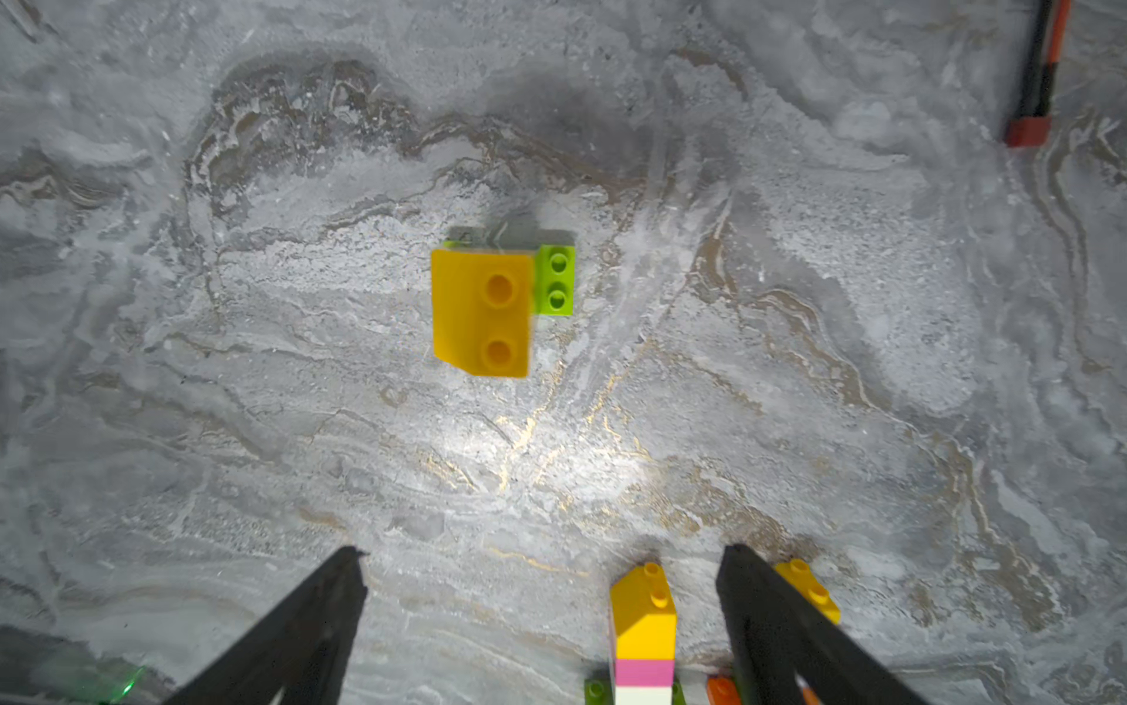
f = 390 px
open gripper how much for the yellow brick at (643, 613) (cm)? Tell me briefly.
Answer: For the yellow brick at (643, 613), the width is 3.6 cm.
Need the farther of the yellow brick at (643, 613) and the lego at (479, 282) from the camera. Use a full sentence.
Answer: Out of the yellow brick at (643, 613) and the lego at (479, 282), the one further from the camera is the yellow brick.
